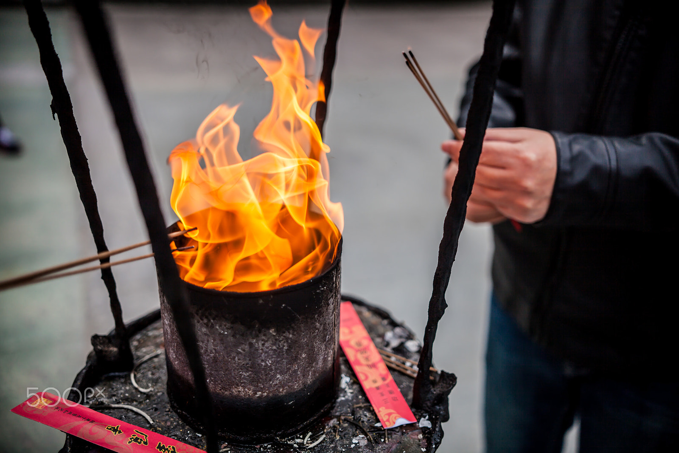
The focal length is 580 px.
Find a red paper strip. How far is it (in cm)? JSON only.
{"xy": [97, 426], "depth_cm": 57.0}
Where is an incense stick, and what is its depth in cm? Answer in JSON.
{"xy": [90, 269], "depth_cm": 47.4}
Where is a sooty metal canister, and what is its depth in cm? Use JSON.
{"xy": [259, 356], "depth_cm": 55.6}
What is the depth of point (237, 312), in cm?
53.4
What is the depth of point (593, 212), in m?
0.639
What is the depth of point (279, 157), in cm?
63.0
